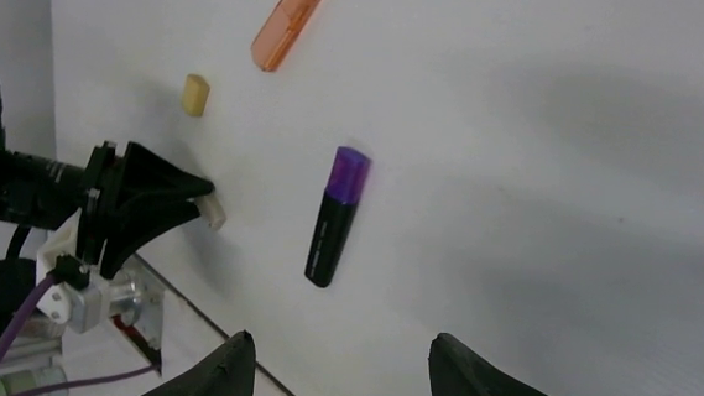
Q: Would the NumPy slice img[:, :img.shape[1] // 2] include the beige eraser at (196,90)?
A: yes
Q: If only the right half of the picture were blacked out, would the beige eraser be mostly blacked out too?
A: no
